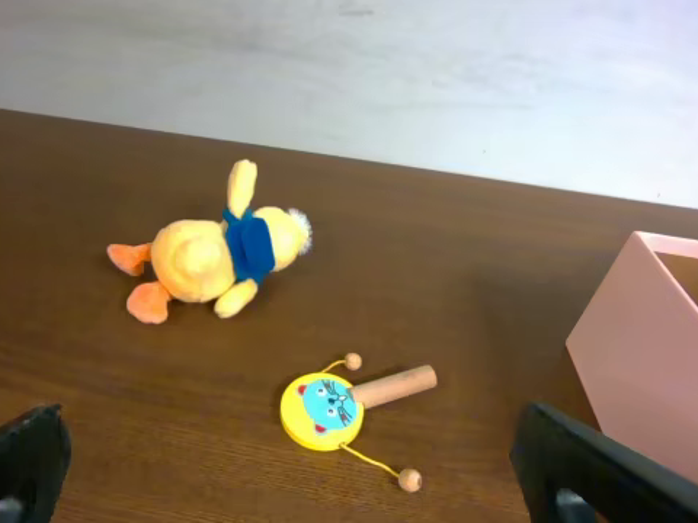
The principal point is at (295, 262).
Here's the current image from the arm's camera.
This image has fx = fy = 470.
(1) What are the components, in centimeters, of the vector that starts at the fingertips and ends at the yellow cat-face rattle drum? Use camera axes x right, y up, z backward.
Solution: [1.9, -5.1, -18.7]
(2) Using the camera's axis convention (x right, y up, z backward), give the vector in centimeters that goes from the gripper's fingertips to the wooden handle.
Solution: [8.0, -4.1, -20.7]
